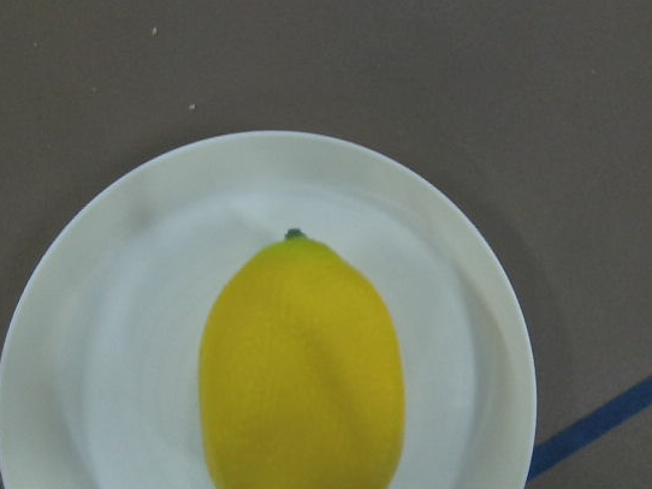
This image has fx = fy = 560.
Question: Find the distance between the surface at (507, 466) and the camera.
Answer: about 19.8 cm

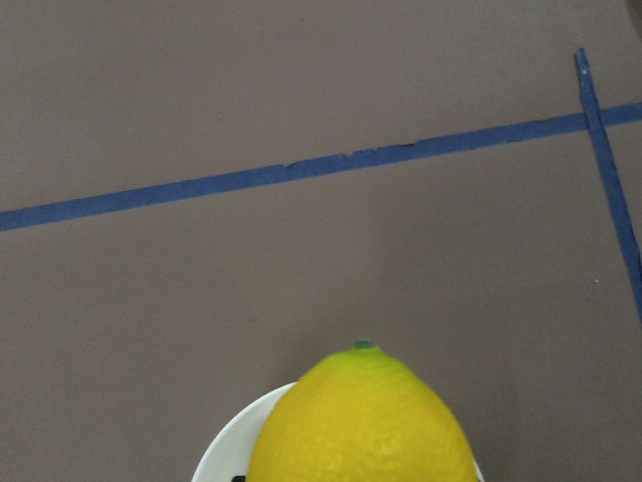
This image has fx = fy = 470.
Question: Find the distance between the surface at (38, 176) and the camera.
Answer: about 24.0 cm

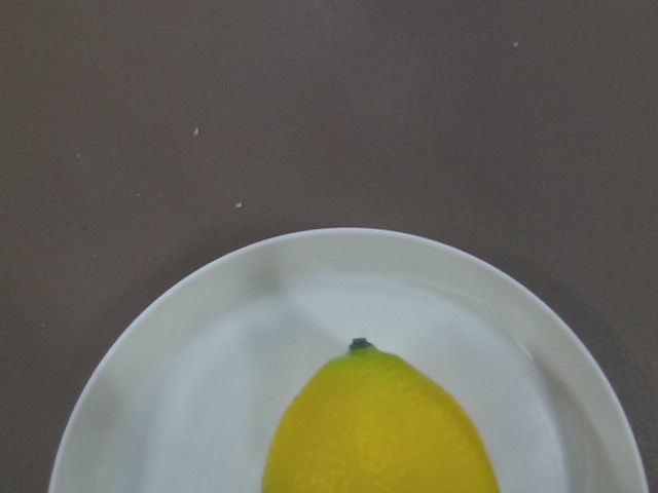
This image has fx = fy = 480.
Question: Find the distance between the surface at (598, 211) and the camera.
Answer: about 17.7 cm

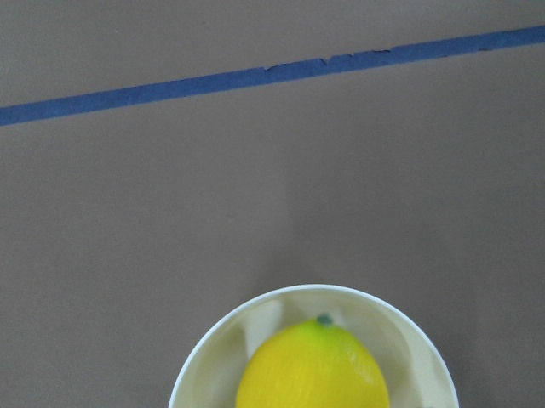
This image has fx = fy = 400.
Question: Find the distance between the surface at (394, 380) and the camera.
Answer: about 18.7 cm

